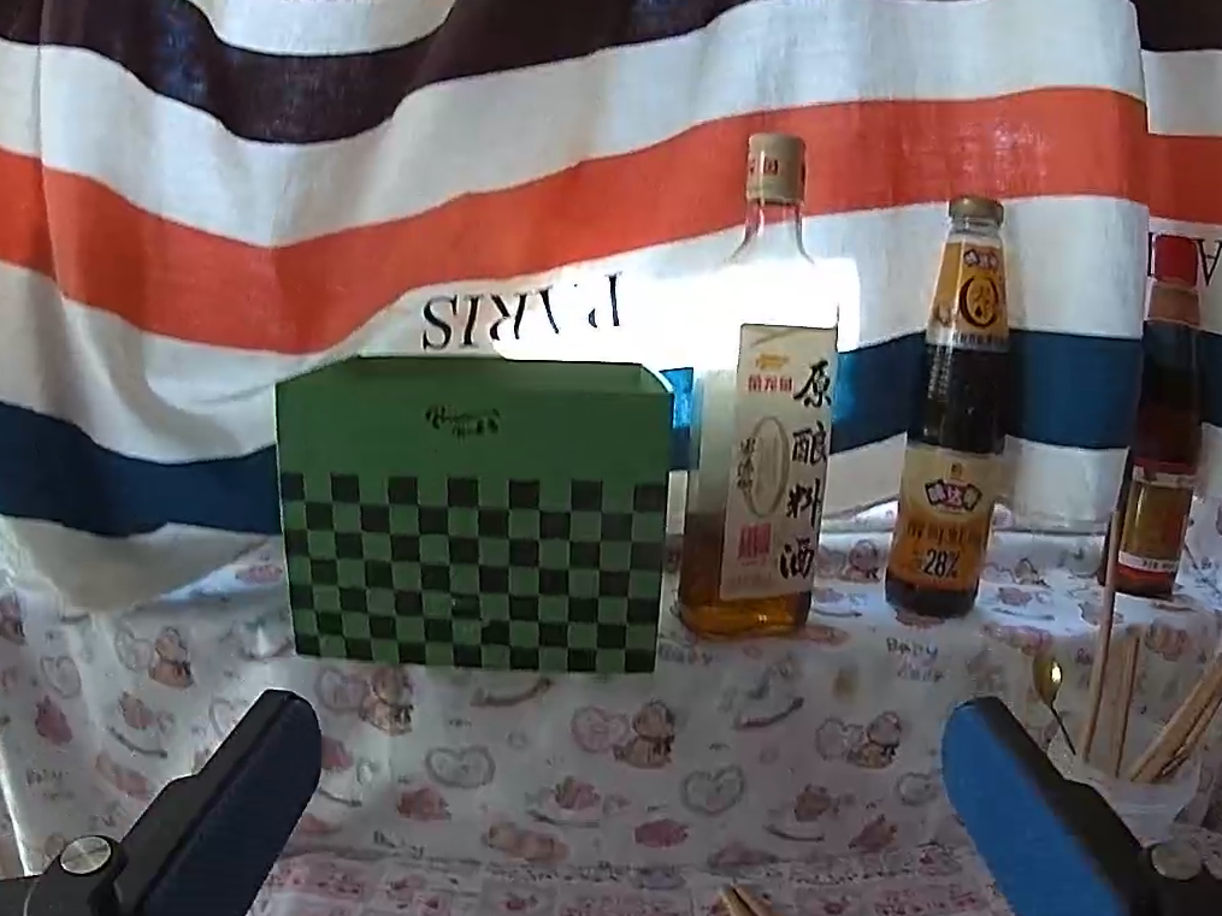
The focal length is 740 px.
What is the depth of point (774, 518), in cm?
36.6
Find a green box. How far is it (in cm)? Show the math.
Pixel: (472, 513)
Edges: (281, 506), (665, 520)
Apparent size = sqrt((665 - 281)**2 + (520 - 506)**2) = 384 px
True size ~ 17.3 cm
Distance = focal length * true size / apparent size = 740 * 17.3 / 384 = 33.3 cm
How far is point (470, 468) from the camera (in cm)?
30.8
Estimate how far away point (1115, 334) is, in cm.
34.0
